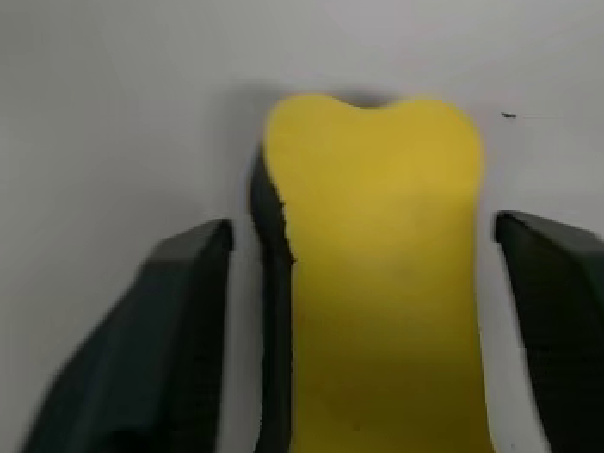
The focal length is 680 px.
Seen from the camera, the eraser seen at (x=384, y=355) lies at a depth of 0.095 meters.
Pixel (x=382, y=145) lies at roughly 0.111 meters from the camera.
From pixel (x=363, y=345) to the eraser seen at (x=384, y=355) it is 0.003 meters.
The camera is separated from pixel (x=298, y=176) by 0.108 meters.
